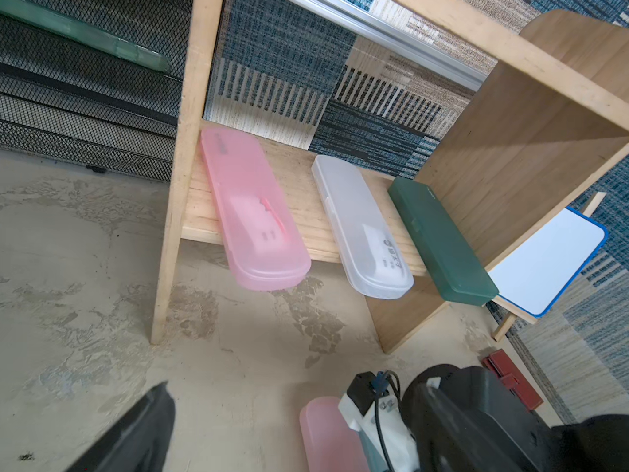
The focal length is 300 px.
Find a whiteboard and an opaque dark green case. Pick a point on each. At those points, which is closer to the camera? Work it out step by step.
Whiteboard: pixel (536, 271), depth ≈ 60.5 cm
Opaque dark green case: pixel (465, 285), depth ≈ 33.5 cm
Compare the depths: 33.5 < 60.5
Closer to the camera: opaque dark green case
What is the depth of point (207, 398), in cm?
37.6
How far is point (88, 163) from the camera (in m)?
0.563
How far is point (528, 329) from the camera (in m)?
0.735
